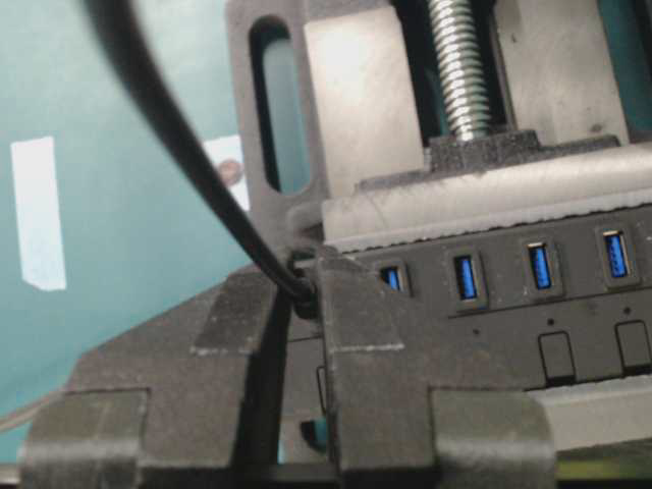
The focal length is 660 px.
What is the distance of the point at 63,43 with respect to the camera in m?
0.273

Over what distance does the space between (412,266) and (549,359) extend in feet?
0.148

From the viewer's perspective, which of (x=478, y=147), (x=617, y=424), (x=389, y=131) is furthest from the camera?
(x=389, y=131)

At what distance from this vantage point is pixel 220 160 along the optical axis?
0.258 m

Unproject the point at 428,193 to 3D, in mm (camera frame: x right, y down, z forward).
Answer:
(31, -18, 191)

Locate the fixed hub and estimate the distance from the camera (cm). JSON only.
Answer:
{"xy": [509, 295], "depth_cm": 18.4}

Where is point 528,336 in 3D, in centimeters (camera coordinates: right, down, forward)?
(5.7, 2.3, 18.2)

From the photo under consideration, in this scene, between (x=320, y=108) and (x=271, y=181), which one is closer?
(x=320, y=108)

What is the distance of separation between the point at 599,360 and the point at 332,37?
13.4cm

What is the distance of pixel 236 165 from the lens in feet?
0.841

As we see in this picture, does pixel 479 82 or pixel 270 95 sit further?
pixel 270 95

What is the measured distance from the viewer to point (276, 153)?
25.5 centimetres

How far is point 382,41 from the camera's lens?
0.737 ft

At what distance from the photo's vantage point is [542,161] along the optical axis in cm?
18.9

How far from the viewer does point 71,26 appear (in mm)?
273

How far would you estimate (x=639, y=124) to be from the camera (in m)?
0.239

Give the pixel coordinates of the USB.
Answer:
(303, 288)

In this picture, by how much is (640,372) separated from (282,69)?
0.166 meters

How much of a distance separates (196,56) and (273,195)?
0.069m
